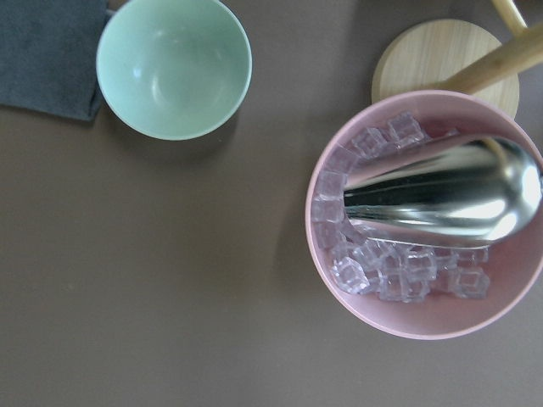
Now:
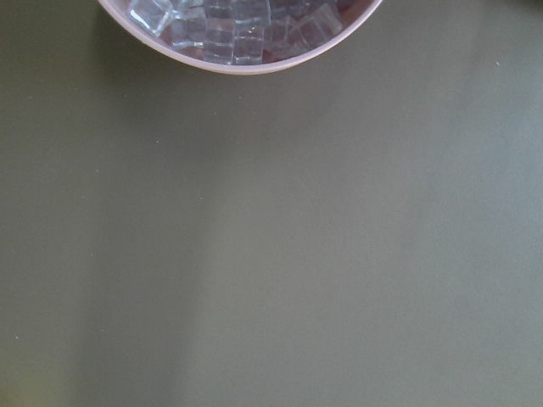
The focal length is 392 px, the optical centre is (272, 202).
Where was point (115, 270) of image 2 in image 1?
out of view
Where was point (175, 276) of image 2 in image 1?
out of view
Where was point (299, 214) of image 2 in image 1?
out of view
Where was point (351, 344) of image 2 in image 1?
out of view
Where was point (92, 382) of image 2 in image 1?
out of view
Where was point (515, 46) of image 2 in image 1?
out of view
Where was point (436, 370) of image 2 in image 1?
out of view
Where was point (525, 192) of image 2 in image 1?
out of view
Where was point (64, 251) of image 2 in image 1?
out of view
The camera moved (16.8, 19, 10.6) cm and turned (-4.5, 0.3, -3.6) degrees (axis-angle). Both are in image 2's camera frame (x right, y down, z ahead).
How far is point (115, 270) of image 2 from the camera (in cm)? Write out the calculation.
Match in image 1: out of view, so can't triangulate
Estimated depth ≈ 32.1 cm
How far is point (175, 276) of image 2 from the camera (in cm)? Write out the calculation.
Match in image 1: out of view, so can't triangulate
Estimated depth ≈ 32.3 cm
